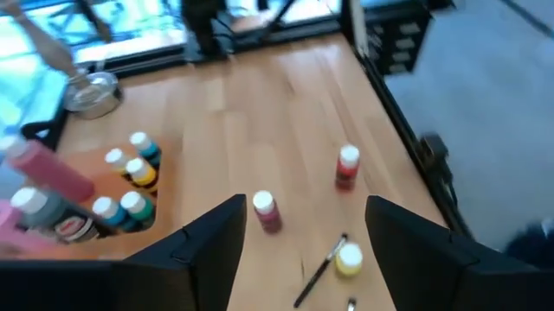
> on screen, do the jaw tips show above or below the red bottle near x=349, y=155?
The jaw tips appear below the red bottle near x=349, y=155 in the frame.
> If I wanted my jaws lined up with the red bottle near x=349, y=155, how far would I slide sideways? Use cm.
Should be 9 cm right.
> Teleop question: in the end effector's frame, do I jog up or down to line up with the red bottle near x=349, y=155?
Move down.
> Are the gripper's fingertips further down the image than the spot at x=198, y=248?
No.
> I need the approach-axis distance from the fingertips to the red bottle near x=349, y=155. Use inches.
11 in in the pointing direction.
